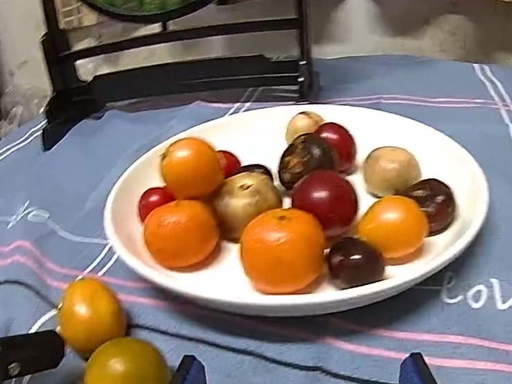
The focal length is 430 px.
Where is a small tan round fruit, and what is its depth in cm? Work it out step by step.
Location: (389, 169)
Edge pixels: (363, 176), (418, 163)
Apparent span = √((418 - 363)² + (176 - 163)²) = 57 px
Real span ≈ 4.0 cm
Distance = focal length · real span / apparent span = 430 · 4.0 / 57 = 30.2 cm
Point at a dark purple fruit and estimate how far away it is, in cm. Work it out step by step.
Location: (354, 263)
Edge pixels: (328, 265), (383, 257)
Apparent span = √((383 - 328)² + (265 - 257)²) = 56 px
Real span ≈ 2.7 cm
Distance = focal length · real span / apparent span = 430 · 2.7 / 56 = 20.7 cm
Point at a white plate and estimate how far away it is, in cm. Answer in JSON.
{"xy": [254, 134], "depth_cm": 36.9}
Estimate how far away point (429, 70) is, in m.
0.52
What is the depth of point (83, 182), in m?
0.37
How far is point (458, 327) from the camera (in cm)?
20.3
